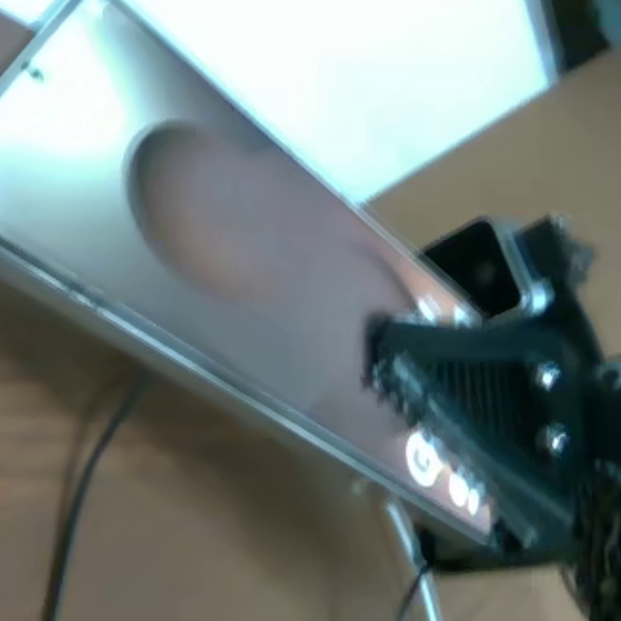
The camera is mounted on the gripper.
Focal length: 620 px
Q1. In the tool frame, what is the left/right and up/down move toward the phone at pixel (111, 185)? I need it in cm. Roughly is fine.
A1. 4 to the left, then 3 up

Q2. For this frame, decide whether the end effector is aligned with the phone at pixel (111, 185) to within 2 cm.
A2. no

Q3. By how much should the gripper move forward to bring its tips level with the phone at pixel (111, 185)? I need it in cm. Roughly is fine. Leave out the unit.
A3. 5

